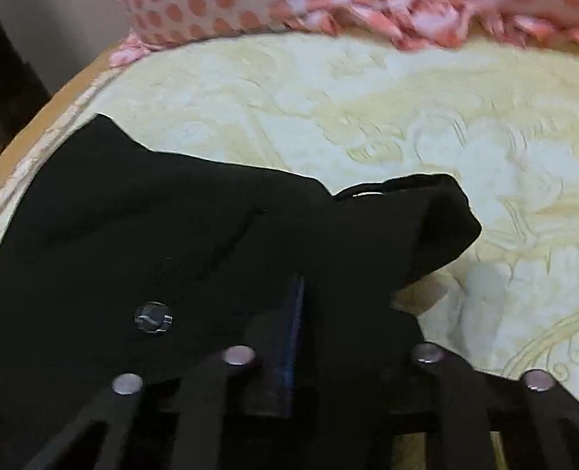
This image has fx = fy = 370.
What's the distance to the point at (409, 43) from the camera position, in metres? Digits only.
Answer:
0.241
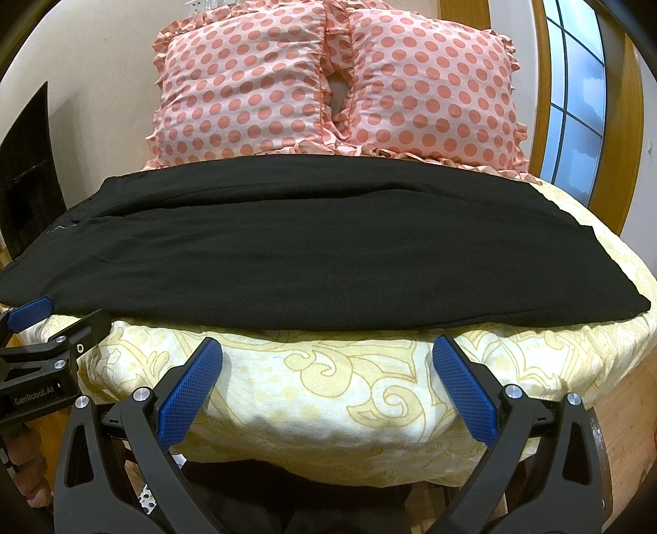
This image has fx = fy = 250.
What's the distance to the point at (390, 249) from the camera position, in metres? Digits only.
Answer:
0.164
